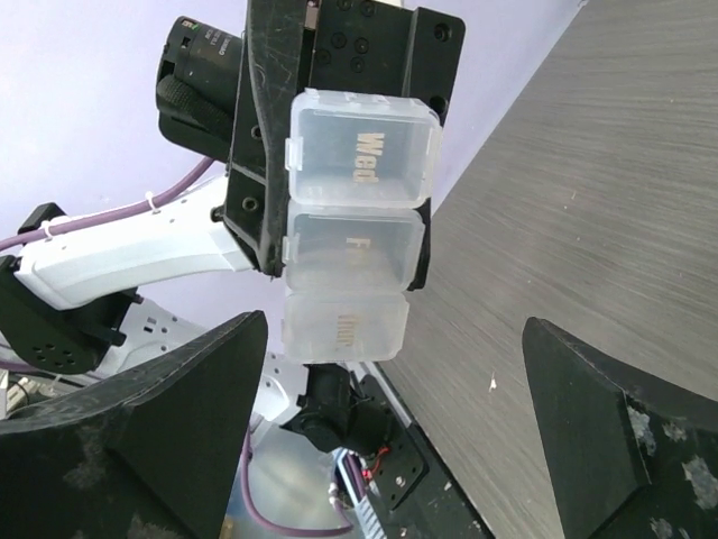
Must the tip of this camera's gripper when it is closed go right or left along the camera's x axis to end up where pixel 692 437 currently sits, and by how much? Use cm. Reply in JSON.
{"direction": "right", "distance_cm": 3.4}

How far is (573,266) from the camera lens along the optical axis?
513mm

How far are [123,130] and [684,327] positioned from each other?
0.709m

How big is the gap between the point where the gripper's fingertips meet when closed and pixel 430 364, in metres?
0.494

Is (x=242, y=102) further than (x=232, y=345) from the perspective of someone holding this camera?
Yes

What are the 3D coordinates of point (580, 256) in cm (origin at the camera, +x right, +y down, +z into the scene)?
(24.3, -1.4, 51.2)

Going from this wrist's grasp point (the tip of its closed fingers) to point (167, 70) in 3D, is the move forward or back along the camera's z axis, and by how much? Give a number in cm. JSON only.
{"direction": "forward", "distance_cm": 11.9}

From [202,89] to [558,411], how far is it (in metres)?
0.241

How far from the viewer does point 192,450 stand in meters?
0.102

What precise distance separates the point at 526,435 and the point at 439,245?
1.138 feet

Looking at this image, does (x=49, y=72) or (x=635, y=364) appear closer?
(x=635, y=364)

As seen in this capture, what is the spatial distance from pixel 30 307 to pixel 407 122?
1.272 feet

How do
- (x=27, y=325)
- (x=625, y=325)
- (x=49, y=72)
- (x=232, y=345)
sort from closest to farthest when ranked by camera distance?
(x=232, y=345) → (x=27, y=325) → (x=625, y=325) → (x=49, y=72)

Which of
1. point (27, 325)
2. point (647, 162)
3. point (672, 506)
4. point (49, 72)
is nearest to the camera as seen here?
point (672, 506)

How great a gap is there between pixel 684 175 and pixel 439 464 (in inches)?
15.60

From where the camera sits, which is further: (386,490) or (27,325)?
(386,490)

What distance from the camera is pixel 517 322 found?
541mm

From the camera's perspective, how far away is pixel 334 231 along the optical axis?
137mm

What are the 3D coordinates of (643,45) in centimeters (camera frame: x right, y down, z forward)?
(36.7, -29.0, 59.4)

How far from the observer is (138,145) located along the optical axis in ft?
2.296

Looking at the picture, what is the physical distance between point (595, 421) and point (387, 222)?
7.3 centimetres

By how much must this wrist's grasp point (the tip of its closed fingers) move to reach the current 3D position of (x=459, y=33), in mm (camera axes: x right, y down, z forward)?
(32, -115, 48)

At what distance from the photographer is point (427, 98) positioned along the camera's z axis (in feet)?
0.637

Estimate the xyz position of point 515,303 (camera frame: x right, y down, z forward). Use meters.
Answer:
(0.185, 0.040, 0.558)

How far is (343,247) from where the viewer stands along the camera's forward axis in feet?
0.458

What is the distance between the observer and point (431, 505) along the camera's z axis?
507 millimetres

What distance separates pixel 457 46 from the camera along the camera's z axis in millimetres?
198
